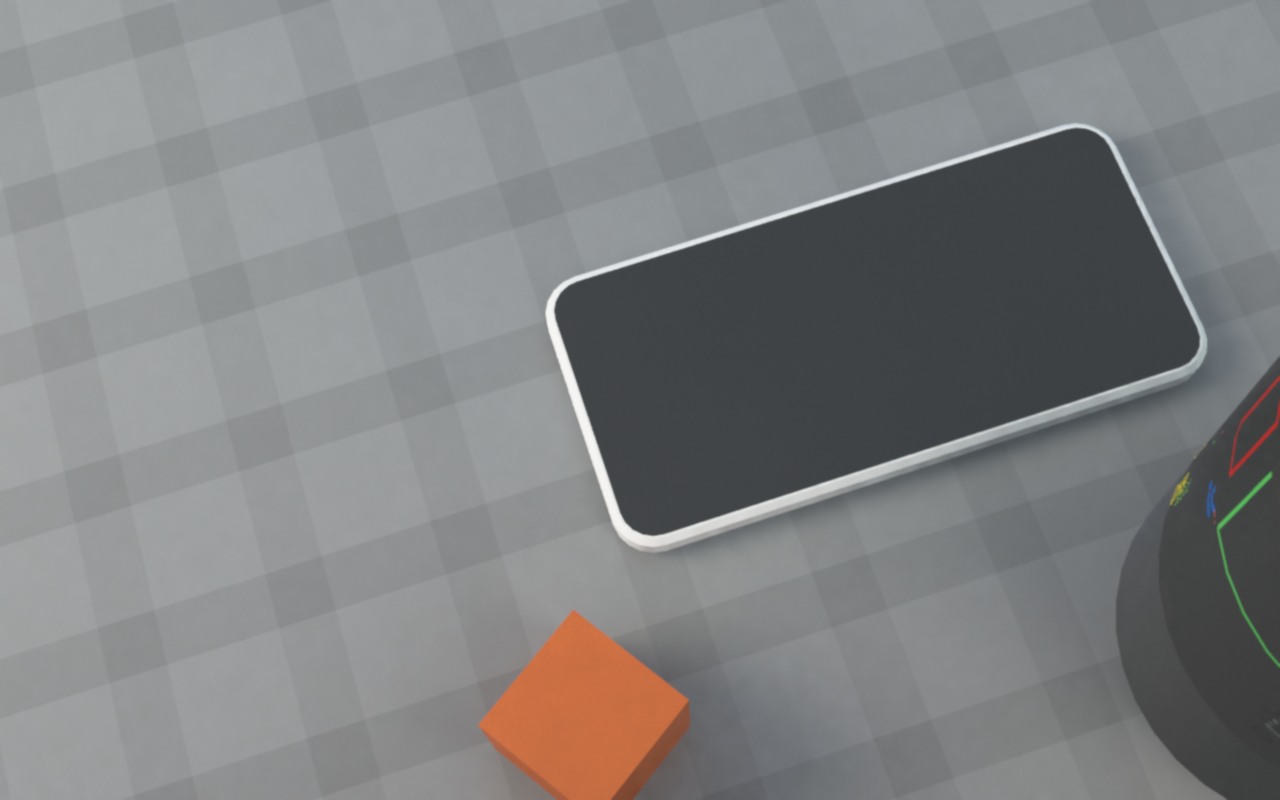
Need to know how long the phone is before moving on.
Around 146 mm long.
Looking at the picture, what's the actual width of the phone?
Just about 71 mm.
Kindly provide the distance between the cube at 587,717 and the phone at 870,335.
I'd say 117 mm.
